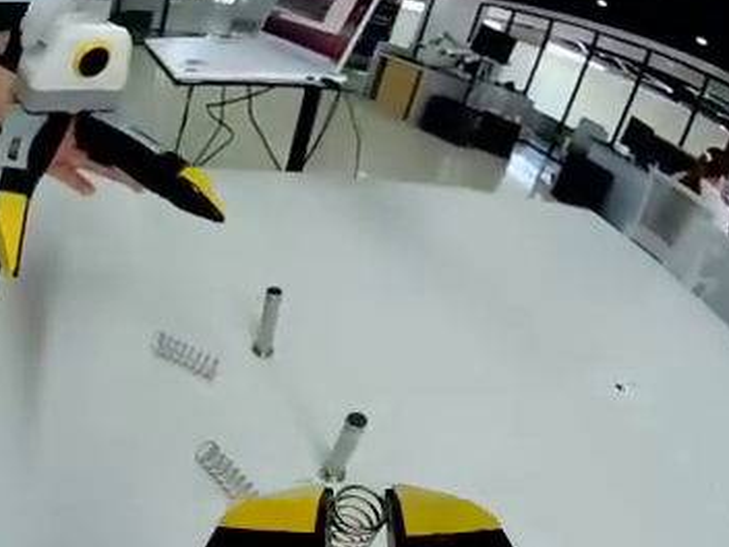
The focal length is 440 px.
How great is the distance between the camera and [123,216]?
0.45m

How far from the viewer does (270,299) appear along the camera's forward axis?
1.049 ft

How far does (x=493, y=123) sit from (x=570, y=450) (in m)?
5.00

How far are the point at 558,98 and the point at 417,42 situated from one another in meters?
1.96

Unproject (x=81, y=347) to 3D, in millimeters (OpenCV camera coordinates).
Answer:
(-210, 51, 275)

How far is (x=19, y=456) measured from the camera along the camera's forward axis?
18.2 centimetres

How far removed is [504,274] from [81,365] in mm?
558

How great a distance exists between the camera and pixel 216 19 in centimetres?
422.8

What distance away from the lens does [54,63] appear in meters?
0.20

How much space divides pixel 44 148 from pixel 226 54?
20.11 inches

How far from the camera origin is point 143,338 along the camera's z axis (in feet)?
1.00

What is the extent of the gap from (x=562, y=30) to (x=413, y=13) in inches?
79.48

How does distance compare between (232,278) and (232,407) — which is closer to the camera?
(232,407)

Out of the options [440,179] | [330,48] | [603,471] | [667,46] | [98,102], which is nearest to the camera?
[98,102]

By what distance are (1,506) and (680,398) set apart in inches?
29.54

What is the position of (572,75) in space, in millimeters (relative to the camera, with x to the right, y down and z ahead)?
(2670, -2581, 4786)

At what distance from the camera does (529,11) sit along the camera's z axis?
16.000 ft

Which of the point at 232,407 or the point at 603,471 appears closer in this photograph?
the point at 232,407

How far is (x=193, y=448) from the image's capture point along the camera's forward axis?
9.46 inches

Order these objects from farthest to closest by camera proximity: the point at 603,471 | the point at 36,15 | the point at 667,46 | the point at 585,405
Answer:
the point at 667,46
the point at 585,405
the point at 603,471
the point at 36,15

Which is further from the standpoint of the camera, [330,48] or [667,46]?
[667,46]

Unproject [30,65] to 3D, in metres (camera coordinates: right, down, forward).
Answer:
(-0.205, -0.137, 0.192)

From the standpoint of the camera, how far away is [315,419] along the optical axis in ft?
0.97
